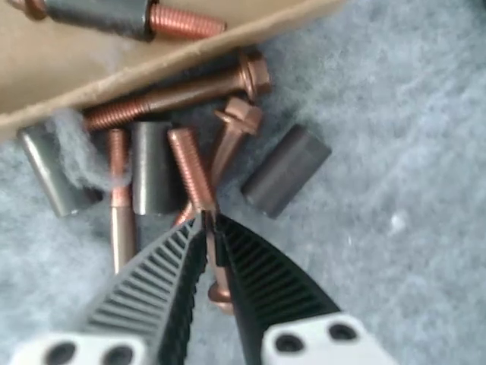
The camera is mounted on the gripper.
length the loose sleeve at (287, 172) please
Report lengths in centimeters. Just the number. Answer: 3.8
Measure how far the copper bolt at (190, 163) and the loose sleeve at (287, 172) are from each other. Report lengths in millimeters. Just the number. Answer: 39
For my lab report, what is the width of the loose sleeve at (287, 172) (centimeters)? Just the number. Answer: 1.9
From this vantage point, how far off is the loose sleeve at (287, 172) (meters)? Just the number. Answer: 0.140
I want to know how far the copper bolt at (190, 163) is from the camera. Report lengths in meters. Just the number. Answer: 0.133
